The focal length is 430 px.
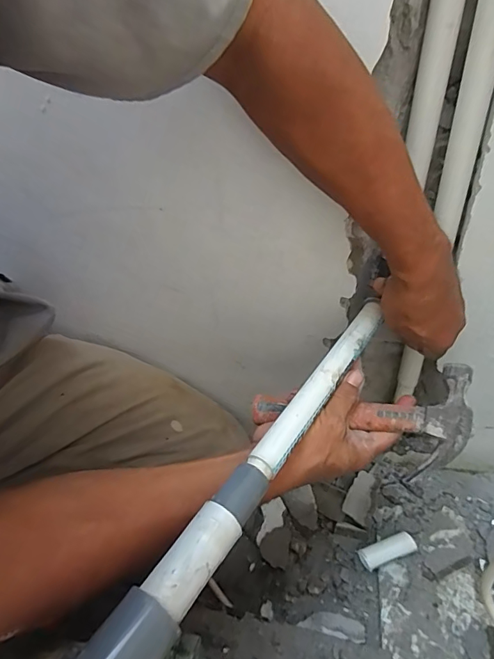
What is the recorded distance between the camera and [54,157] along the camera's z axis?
452mm

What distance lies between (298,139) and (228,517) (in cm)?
27.8

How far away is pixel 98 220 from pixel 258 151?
20.5 centimetres

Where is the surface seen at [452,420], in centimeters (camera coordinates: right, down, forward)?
(19.4, 8.5, 40.8)

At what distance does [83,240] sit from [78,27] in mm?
309

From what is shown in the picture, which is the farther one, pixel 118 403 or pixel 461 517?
pixel 461 517

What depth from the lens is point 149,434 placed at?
20.46 inches

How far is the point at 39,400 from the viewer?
1.575 feet

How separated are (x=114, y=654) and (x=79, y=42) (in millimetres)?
333

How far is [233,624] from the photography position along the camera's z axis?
1.474 feet

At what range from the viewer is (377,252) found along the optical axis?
0.50 metres

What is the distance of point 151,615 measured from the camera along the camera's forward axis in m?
0.25

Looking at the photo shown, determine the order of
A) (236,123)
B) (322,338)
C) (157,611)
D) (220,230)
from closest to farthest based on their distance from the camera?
(157,611) < (236,123) < (220,230) < (322,338)

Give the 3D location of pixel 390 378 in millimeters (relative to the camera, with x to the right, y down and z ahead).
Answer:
(202, 69, 612)

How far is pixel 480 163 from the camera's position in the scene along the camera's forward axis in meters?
0.39

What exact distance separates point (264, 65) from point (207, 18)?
0.05 meters

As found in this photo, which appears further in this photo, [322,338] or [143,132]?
[322,338]

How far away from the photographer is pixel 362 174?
33.0cm

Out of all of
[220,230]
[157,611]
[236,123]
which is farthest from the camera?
[220,230]

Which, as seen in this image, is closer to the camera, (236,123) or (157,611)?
(157,611)

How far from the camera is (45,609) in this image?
267 mm

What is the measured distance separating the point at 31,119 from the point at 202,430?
0.39 m

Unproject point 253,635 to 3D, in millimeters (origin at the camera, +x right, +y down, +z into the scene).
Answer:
(7, 309, 438)
